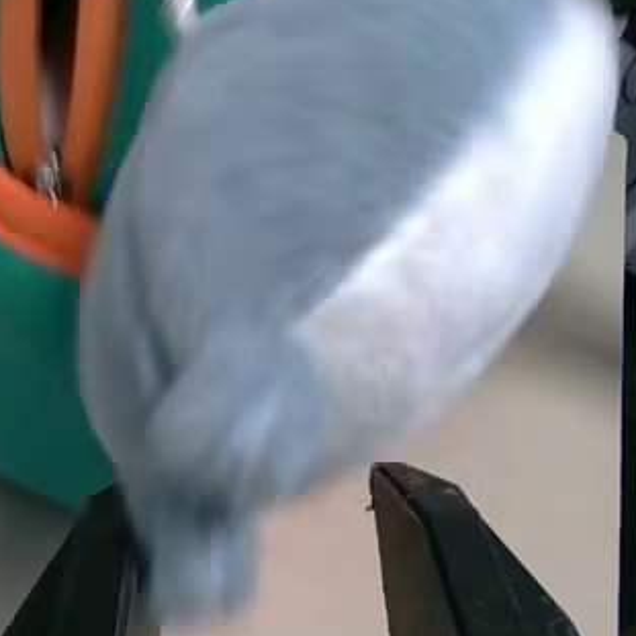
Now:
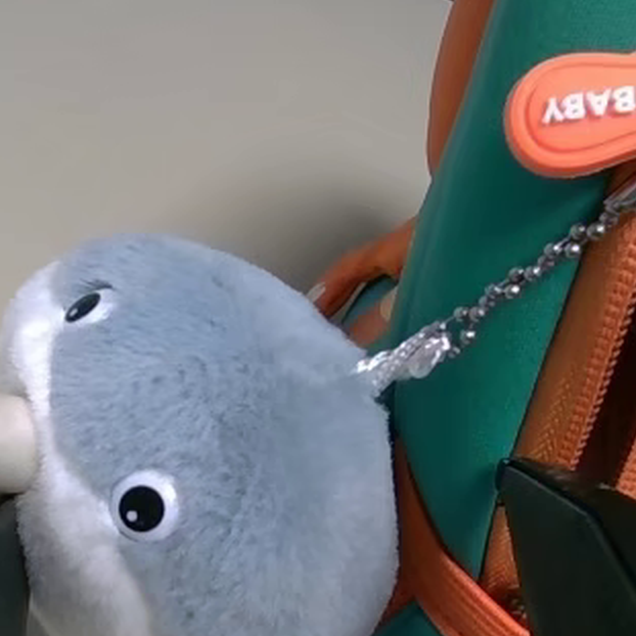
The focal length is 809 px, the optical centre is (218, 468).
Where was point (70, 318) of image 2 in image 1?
out of view
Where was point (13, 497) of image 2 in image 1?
out of view
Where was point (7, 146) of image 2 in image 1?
out of view
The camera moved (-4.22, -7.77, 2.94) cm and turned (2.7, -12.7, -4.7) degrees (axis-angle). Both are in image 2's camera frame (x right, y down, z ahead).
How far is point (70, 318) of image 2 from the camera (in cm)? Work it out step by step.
Match in image 1: out of view, so can't triangulate
Estimated depth ≈ 12.0 cm
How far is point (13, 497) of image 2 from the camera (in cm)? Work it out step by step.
Match in image 1: out of view, so can't triangulate
Estimated depth ≈ 11.9 cm
